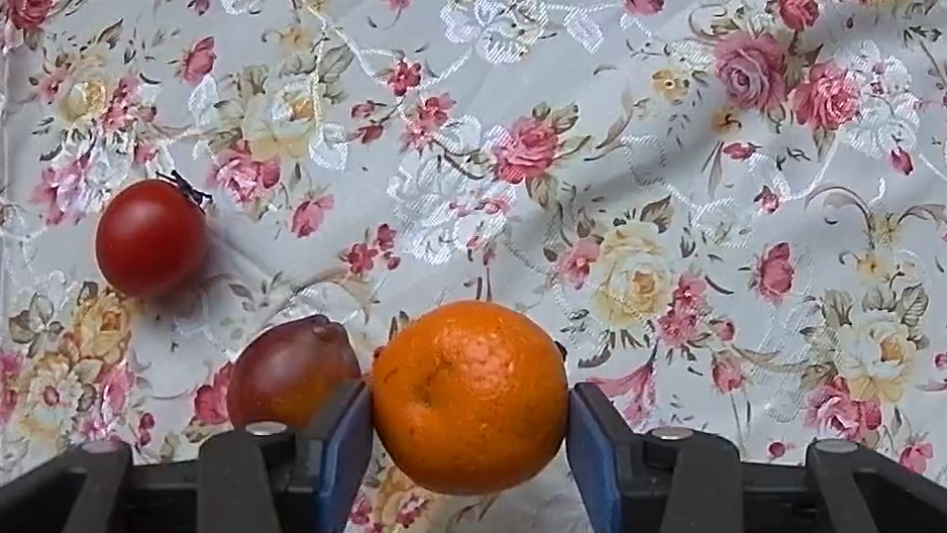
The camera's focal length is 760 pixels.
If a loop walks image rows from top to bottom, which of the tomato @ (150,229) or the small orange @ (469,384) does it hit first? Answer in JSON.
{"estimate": "the tomato"}
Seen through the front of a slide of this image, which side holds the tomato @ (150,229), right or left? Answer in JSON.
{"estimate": "left"}
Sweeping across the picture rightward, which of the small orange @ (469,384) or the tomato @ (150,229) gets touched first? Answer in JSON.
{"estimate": "the tomato"}
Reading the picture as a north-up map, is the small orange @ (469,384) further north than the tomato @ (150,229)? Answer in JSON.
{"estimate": "no"}
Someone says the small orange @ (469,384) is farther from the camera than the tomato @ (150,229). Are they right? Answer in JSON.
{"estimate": "no"}
